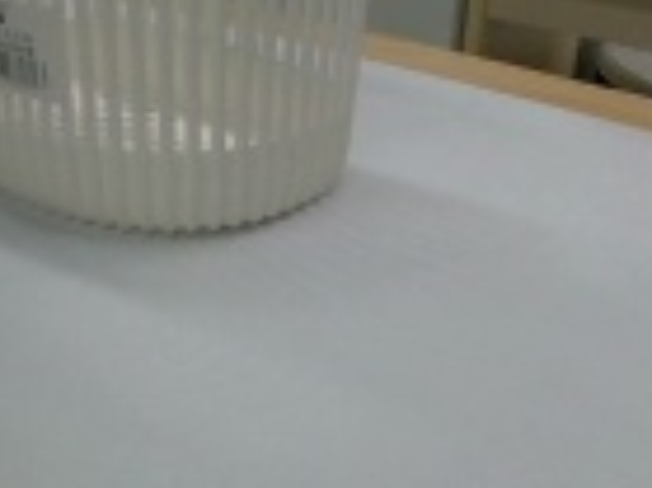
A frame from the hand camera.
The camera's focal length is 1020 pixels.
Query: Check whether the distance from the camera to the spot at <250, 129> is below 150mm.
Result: No
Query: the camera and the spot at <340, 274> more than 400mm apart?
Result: No
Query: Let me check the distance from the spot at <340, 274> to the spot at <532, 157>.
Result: ~120mm
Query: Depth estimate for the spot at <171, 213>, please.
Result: ~316mm
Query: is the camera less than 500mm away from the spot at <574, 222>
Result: Yes
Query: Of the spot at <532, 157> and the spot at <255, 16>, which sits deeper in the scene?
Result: The spot at <532, 157>
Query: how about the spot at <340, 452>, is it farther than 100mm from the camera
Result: Yes
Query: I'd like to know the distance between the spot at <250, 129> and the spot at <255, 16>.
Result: ~36mm
